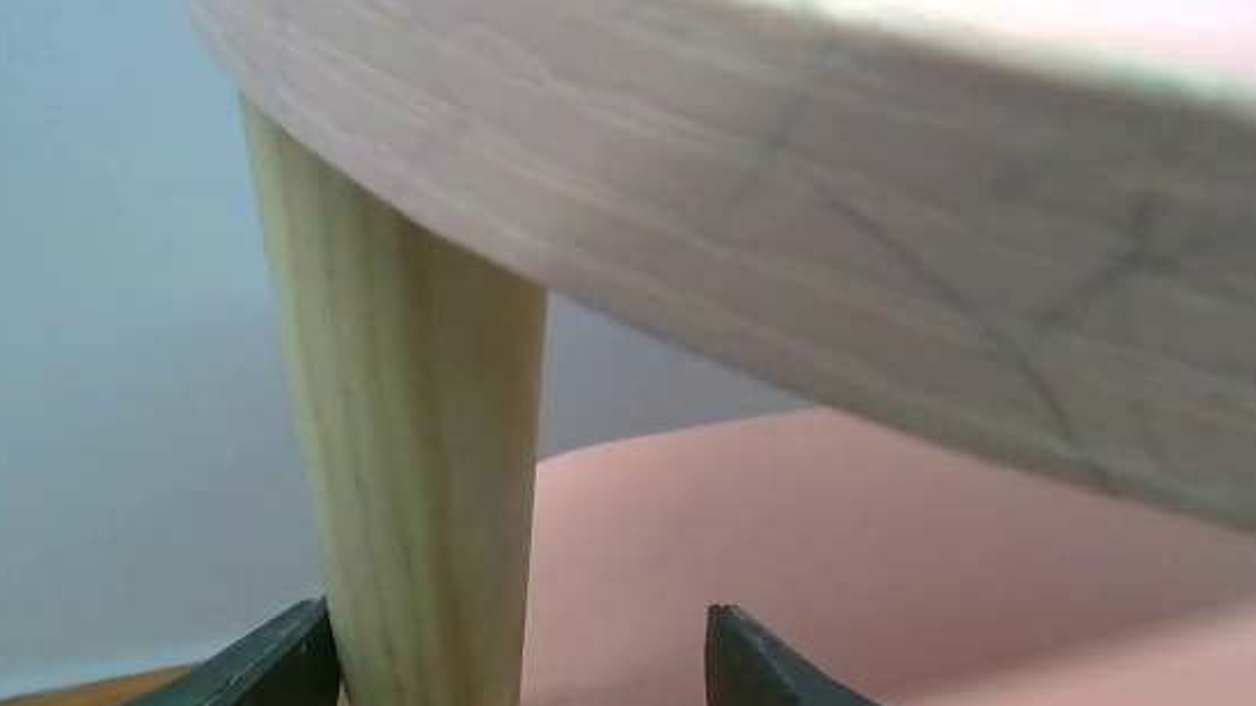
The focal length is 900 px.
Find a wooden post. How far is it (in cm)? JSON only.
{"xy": [411, 340], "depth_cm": 8.7}
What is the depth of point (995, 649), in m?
0.215
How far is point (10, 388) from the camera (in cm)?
30.2
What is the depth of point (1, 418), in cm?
30.9
